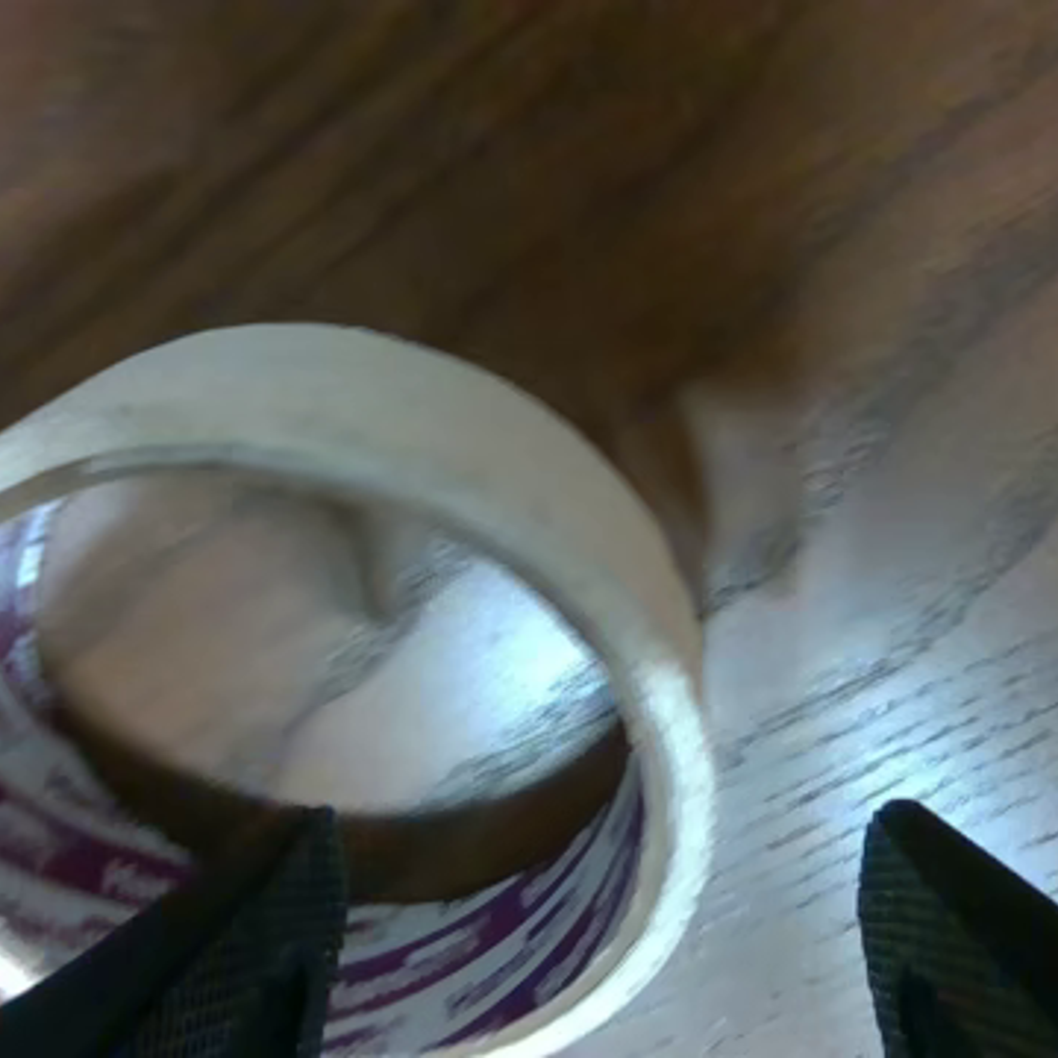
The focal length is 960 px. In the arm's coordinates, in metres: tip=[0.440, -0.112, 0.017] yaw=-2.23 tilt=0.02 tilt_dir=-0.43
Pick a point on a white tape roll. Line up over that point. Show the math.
White tape roll: pixel (336, 409)
Spot straight below the gripper: (600, 711)
Offset right in the image ≈ -0.023 m
Offset up in the image ≈ 0.046 m
Image right, in the arm's axes = (cos(yaw), sin(yaw)) = (cos(-2.23), sin(-2.23)) = (-0.612, -0.790)
Image up, in the arm's axes = (-sin(yaw), cos(yaw)) = (0.790, -0.612)
Move = offset right * image right + offset up * image up = -0.023 * (-0.612, -0.790) + 0.046 * (0.790, -0.612) = (0.050, -0.010) m
New position = tip + move = (0.440, -0.112) + (0.050, -0.010) = (0.490, -0.122) m
Length of the move = sqrt(0.050^2 + (-0.010)^2) = 0.051 m
Lined up before the move (within 0.02 m)? 0.051 >= 0.02, so no
